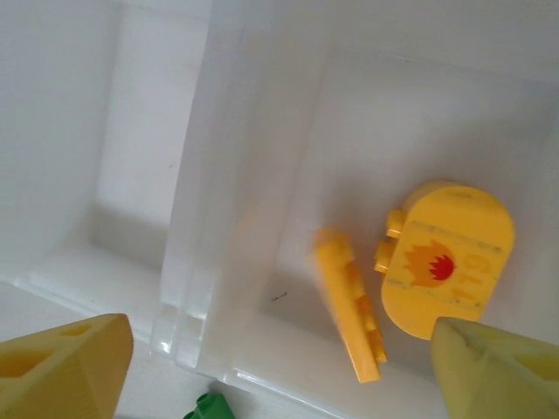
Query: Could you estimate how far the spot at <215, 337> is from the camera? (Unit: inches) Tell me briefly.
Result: That's 4.9 in.
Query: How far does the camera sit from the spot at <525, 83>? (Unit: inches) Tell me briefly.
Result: 5.3 in, roughly.
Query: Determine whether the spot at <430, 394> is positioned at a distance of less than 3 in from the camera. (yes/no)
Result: no
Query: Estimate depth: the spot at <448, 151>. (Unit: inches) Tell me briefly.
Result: I'd estimate 6.0 in.
